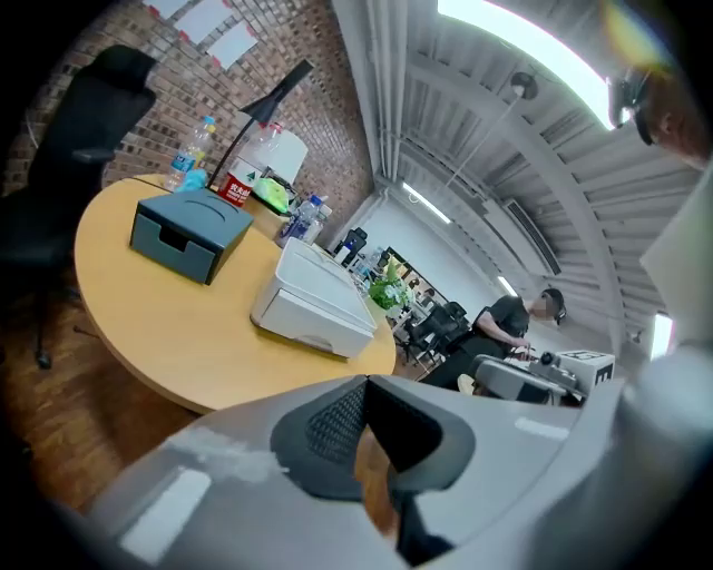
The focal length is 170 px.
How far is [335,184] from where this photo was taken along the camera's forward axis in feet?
8.60

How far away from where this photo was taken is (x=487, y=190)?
1.84 m

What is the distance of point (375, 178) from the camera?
343.4cm

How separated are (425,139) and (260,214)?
111.55 inches

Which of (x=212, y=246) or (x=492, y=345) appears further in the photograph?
(x=492, y=345)

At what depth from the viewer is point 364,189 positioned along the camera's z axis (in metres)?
3.65

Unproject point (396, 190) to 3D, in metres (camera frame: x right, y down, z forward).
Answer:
(0.789, -2.108, 3.340)

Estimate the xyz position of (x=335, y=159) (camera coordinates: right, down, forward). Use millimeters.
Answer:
(-358, -1895, 2131)

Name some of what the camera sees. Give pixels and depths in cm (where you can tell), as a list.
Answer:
- white box [313, 306]: 21.5 cm
- dark box [188, 233]

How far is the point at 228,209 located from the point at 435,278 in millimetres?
3957

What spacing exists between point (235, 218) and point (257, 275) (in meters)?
0.12

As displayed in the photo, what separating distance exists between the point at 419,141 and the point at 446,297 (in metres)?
3.17

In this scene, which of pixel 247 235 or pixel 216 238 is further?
pixel 247 235

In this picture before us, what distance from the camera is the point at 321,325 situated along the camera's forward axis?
0.753ft

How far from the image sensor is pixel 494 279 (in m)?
3.26

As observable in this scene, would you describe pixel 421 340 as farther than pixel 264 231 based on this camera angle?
Yes

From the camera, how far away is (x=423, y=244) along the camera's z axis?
143.81 inches

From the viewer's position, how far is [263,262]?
0.36 m
